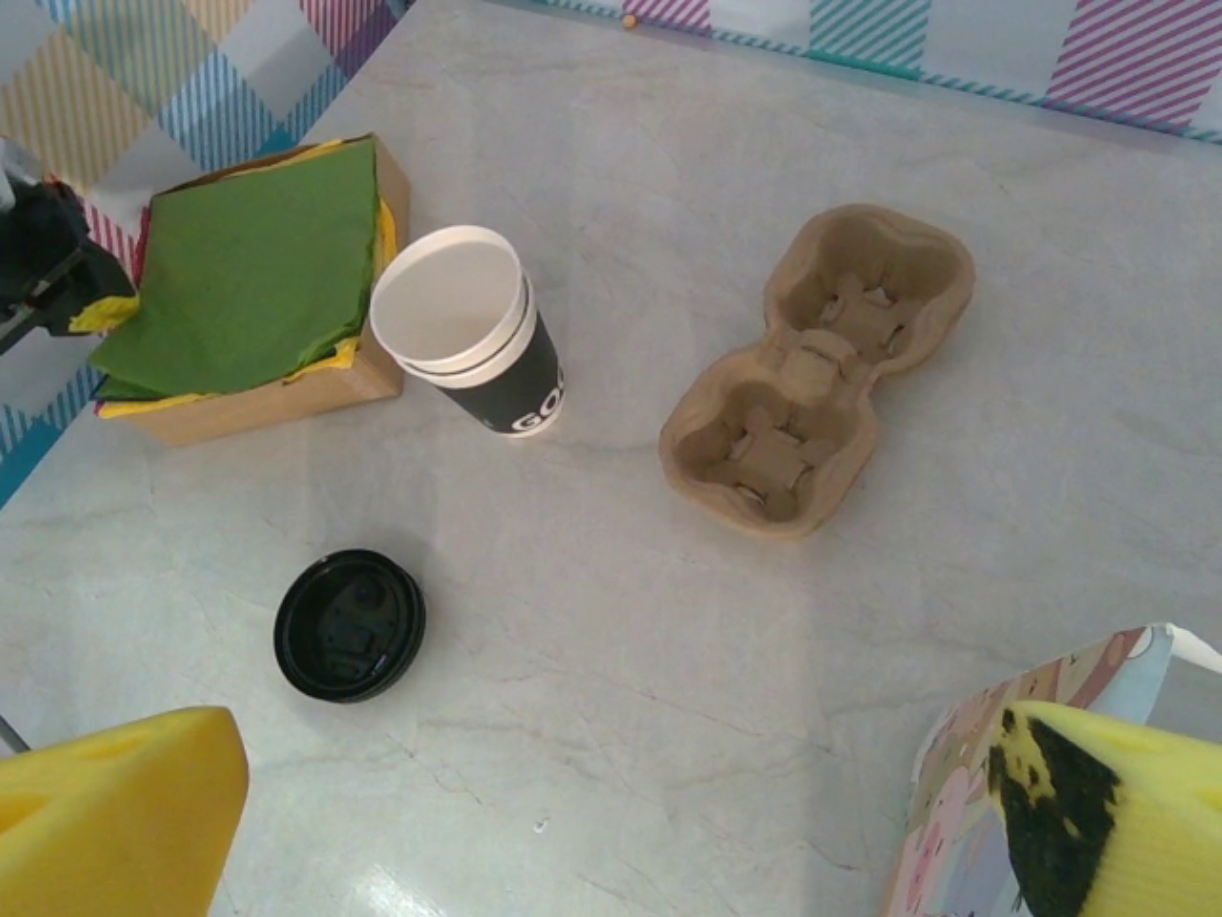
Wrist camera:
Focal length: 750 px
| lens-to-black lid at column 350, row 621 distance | 0.465 m. |
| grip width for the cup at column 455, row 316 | 0.078 m. |
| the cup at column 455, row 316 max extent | 0.128 m. |
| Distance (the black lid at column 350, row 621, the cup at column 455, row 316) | 0.200 m. |
